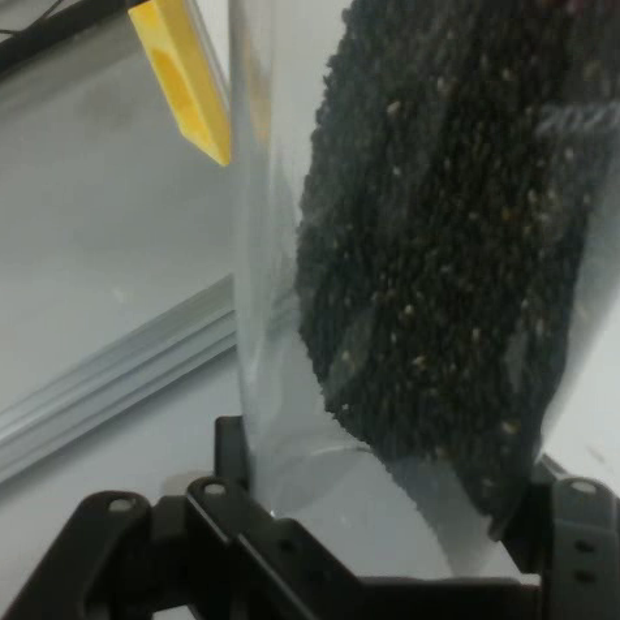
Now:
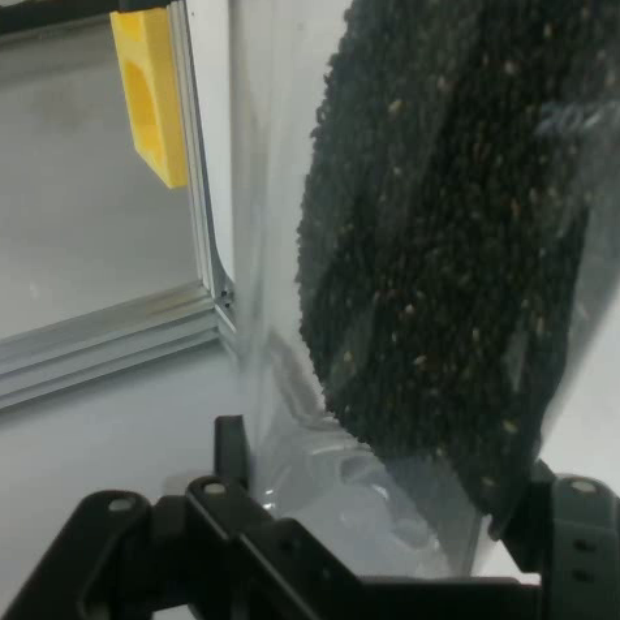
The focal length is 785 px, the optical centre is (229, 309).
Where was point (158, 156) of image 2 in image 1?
[204, 136]
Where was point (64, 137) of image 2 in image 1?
[118, 134]
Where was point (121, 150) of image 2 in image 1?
[175, 133]
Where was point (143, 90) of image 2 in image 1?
[175, 73]
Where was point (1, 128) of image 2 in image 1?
[58, 140]
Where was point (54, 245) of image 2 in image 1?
[129, 245]
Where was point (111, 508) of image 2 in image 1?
on the gripper
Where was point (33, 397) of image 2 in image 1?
[138, 400]
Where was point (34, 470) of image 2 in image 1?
[153, 471]
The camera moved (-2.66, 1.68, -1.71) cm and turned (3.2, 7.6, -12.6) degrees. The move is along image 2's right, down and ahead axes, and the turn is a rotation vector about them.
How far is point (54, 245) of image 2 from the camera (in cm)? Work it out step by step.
Match in image 1: (129, 245)
Lens distortion: small
Without the rotation = (129, 245) rotated by (-3.2, -7.6, 12.6) degrees = (34, 255)
Shift in x = 34 - 54 = -20 px
Pixels from centre = 34 - 229 = -195 px
Depth = (focal length * move right - pixels from centre * move ahead) / shift = (785 * (-2.66) - (-195) * (-1.71)) / (-20) = (-2088.1 - 333.45) / (-20) = -2421.55 / (-20) = 121.1 cm
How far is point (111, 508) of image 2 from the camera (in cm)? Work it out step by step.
Match in image 1: it moves with the camera, so can't triangulate
Depth by eye ≈ 12.9 cm
